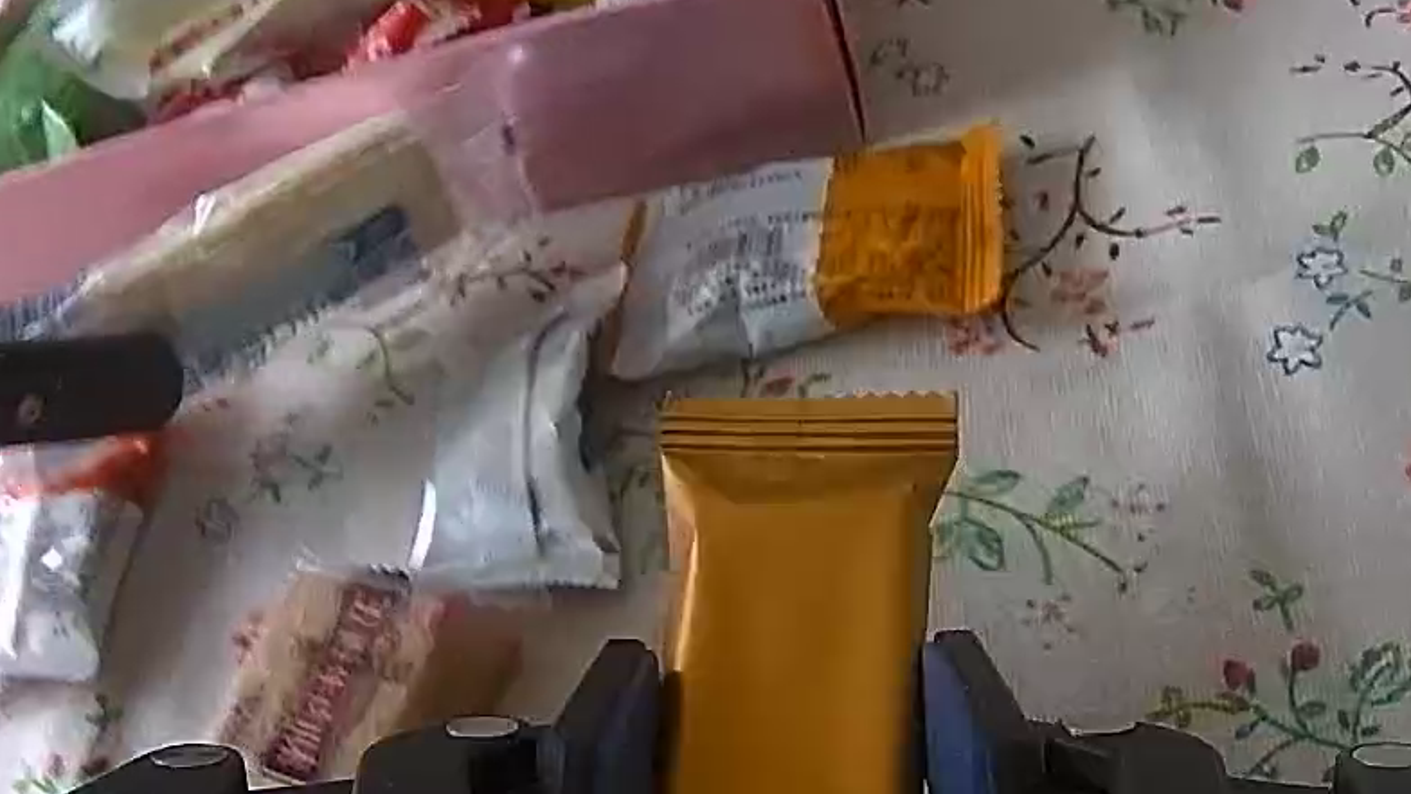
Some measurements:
<question>To bring the orange-and-white packet at (816, 256) to the silver packet at (510, 472), is the motion to the right or to the left in the image?
(1) left
(2) right</question>
<answer>(1)</answer>
<question>Toward the silver packet at (510, 472): must the gold packet at (798, 598) shift left or right in the frame?
(1) left
(2) right</question>
<answer>(1)</answer>
<question>which way must the red-and-white packet at (51, 562) travel sideways to end up centred in the photo?
(1) left
(2) right</question>
<answer>(2)</answer>
<question>Down or up in the picture: which way must the orange-and-white packet at (816, 256) go to end up at the red-and-white packet at (51, 562)?
(1) down
(2) up</question>
<answer>(1)</answer>
<question>what move in the camera's directions, left/right, up/down and forward/back, gets the pink box at (672, 94) to where the orange-and-white packet at (816, 256) is?
(1) right: 1.0 in; up: 1.3 in; back: 0.9 in
(2) right: 1.0 in; down: 1.3 in; back: 0.9 in
(3) left: 1.0 in; down: 1.3 in; back: 0.9 in
(4) left: 1.0 in; up: 1.3 in; back: 0.9 in</question>
<answer>(2)</answer>
<question>Going by the photo, to move the pink box at (672, 94) to where the brown packet at (348, 670) is, would you go right or left?
(1) right
(2) left</question>
<answer>(2)</answer>
